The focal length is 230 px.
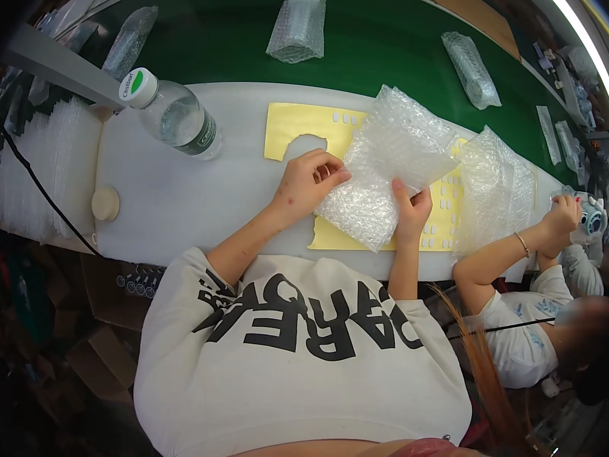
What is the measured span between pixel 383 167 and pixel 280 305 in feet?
0.76

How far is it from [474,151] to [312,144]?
0.964ft

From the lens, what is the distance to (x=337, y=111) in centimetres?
35.1

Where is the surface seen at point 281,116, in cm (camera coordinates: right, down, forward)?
(-3.8, -18.0, 34.6)

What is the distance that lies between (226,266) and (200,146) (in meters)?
0.17

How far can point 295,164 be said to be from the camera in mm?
293

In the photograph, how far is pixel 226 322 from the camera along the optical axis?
21.5 cm

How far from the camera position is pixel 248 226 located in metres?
0.32

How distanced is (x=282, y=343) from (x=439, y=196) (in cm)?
37.7

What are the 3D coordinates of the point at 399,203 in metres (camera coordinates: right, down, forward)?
(0.143, -0.038, 0.329)

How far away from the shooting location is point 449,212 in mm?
395

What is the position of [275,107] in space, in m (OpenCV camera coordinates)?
(-0.049, -0.196, 0.344)

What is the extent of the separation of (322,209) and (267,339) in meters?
0.20

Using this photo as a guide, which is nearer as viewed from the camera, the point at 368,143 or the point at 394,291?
the point at 368,143

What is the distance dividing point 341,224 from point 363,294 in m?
0.10

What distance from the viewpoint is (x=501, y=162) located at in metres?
0.39

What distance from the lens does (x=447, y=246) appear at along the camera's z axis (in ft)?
1.32

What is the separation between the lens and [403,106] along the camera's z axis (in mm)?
258

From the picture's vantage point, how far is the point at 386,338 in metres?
0.22
